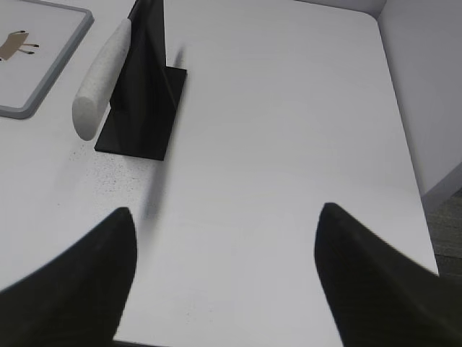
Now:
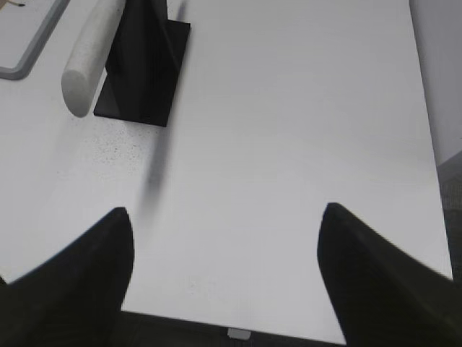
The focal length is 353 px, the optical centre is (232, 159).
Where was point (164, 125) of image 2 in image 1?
[162, 159]
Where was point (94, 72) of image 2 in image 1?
[102, 100]
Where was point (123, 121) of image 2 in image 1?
[122, 156]
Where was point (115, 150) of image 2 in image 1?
[114, 182]
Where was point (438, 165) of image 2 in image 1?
[422, 195]
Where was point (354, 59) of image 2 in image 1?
[337, 101]
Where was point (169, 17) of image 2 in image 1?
[167, 64]
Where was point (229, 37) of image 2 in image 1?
[223, 81]
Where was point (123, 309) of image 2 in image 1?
[115, 337]
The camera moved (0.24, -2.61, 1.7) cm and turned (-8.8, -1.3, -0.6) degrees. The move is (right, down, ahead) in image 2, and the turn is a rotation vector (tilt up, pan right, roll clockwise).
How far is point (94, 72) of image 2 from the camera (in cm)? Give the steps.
Match in image 1: (102, 100)
Lens distortion: small
Without the rotation = (102, 100) rotated by (8.8, 1.3, 0.6) degrees = (107, 42)
Shift in y = 42 - 72 = -30 px
Pixels from centre = 42 - 159 = -117 px
Depth = (focal length * move down - pixels from centre * move ahead) / shift = (353 * (-2.61) - (-117) * 1.7) / (-30) = (-921.33 - (-198.9)) / (-30) = -722.43 / (-30) = 24.1 cm
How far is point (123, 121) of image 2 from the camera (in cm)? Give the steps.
Match in image 1: (122, 156)
Lens distortion: small
Without the rotation = (122, 156) rotated by (8.8, 1.3, 0.6) degrees = (130, 100)
Shift in y = 100 - 121 = -21 px
Pixels from centre = 100 - 159 = -59 px
Depth = (focal length * move down - pixels from centre * move ahead) / shift = (353 * (-2.61) - (-59) * 1.7) / (-21) = (-921.33 - (-100.3)) / (-21) = -821.03 / (-21) = 39.1 cm
